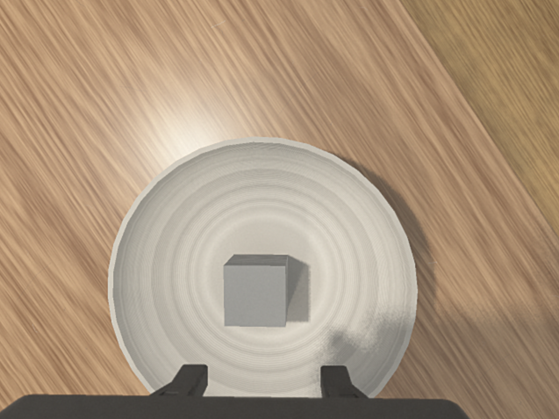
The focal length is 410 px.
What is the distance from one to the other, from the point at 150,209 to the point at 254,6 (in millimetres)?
144

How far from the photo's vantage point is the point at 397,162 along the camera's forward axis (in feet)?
0.876

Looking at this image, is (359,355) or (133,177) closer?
(359,355)

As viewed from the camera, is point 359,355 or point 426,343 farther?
point 426,343

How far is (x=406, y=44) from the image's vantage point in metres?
0.261

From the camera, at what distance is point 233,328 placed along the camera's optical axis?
0.910ft

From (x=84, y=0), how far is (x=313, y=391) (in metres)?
0.291

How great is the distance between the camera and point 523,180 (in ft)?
3.595

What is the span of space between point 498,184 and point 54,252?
0.978ft

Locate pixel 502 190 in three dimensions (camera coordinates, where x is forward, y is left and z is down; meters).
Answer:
(0.265, -0.142, -0.012)

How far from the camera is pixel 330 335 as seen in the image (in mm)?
269

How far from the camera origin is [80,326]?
0.288 meters

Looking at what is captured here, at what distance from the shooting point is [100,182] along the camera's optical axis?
0.280 metres

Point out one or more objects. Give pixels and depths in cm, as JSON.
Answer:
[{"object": "bowl", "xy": [262, 215], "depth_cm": 27.0}, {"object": "cube", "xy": [255, 291], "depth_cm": 23.8}]

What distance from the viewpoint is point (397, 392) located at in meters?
0.278

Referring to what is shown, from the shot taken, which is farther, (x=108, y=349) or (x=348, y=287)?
(x=108, y=349)

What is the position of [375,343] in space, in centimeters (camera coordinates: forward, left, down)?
(25.0, -5.8, 8.1)

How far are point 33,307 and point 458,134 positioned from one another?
1.012 ft
